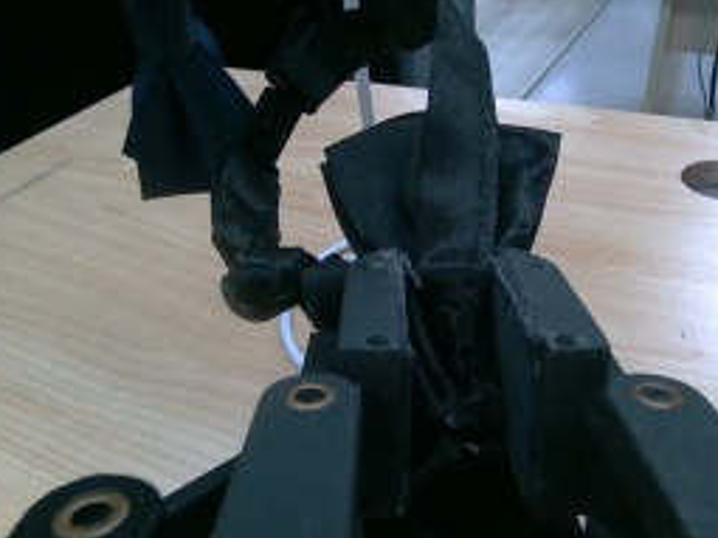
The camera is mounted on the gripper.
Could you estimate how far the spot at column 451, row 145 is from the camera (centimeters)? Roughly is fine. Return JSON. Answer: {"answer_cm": 11}
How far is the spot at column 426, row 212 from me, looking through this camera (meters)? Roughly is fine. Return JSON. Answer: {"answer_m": 0.11}
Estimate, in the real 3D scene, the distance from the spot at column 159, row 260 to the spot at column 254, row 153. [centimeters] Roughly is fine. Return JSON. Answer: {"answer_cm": 27}
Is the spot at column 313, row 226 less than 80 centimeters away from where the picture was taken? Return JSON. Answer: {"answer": true}
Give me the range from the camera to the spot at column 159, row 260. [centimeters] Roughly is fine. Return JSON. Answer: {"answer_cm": 38}
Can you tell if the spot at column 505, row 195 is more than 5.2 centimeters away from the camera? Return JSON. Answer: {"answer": true}
